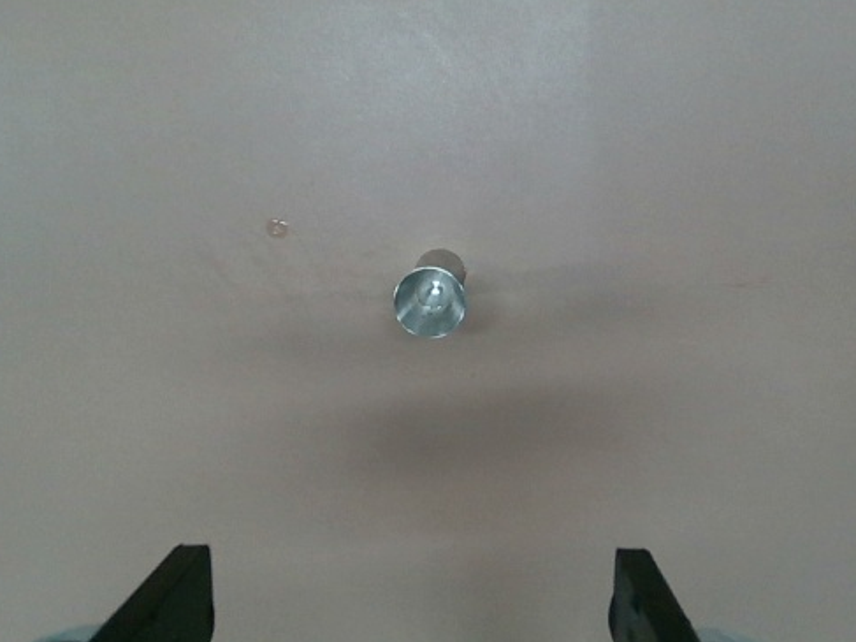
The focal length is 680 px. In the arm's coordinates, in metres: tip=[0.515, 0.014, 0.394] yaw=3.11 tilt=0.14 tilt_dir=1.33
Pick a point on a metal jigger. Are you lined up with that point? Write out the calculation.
Metal jigger: at (433, 299)
Spot straight below the gripper: (457, 296)
Offset right in the image: about -0.016 m
Offset up in the image: about -0.002 m
Image right, in the arm's axes = (cos(yaw), sin(yaw)) = (cos(3.11), sin(3.11)) = (-1.000, 0.032)
Image up, in the arm's axes = (-sin(yaw), cos(yaw)) = (-0.032, -1.000)
Move = offset right * image right + offset up * image up = -0.016 * (-1.000, 0.032) + (-0.002) * (-0.032, -1.000) = (0.016, 0.001) m
Target = tip + move = (0.515, 0.014) + (0.016, 0.001) = (0.531, 0.015) m
Length of the move = sqrt(0.016^2 + 0.001^2) = 0.016 m
Lined up (within 0.02 m)? 0.016 < 0.02, so yes
